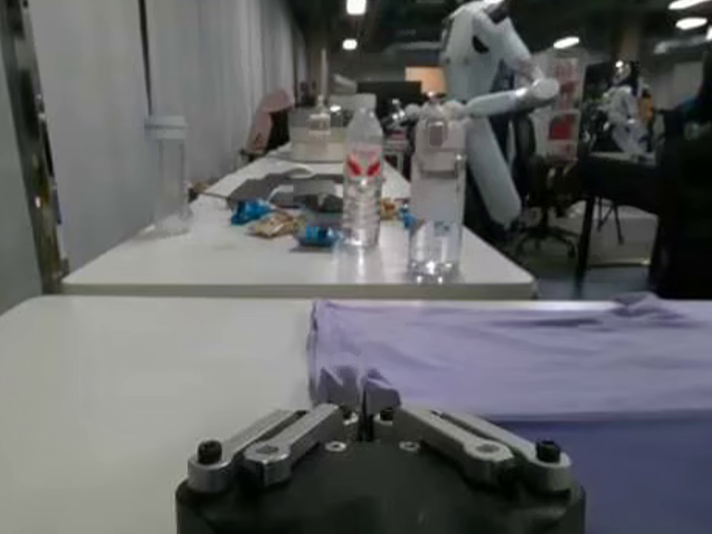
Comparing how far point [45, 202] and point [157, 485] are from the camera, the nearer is point [157, 485].
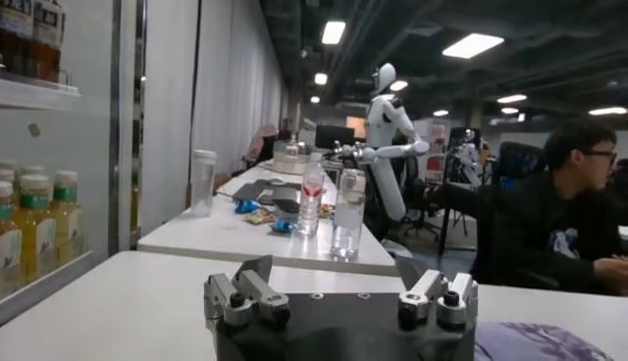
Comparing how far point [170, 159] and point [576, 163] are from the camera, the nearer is point [576, 163].
